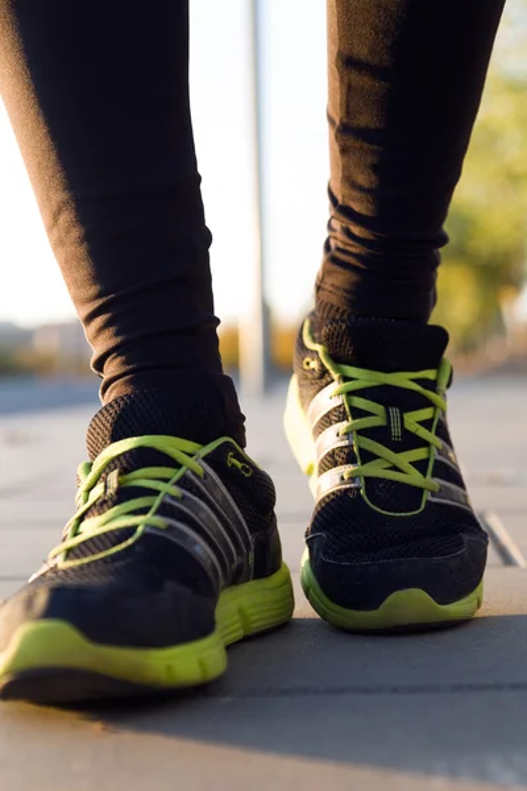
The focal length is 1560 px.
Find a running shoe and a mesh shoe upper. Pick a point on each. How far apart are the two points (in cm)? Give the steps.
Running shoe: pixel (382, 477), depth ≈ 88.6 cm
Mesh shoe upper: pixel (382, 498), depth ≈ 88.2 cm
Offset in the image plane ≈ 1.2 cm
Depth offset = 88.6 − 88.2 = 0.4 cm
Straight-line distance = √(offset in the image plane² + depth offset²) = √(1.2² + 0.4²) = 1.3 cm
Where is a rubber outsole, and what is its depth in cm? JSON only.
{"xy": [390, 608], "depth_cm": 84.5}
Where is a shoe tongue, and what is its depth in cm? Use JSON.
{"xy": [158, 417], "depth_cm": 82.0}
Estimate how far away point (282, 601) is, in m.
0.879
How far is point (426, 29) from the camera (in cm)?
85.6
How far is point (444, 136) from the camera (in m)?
0.887
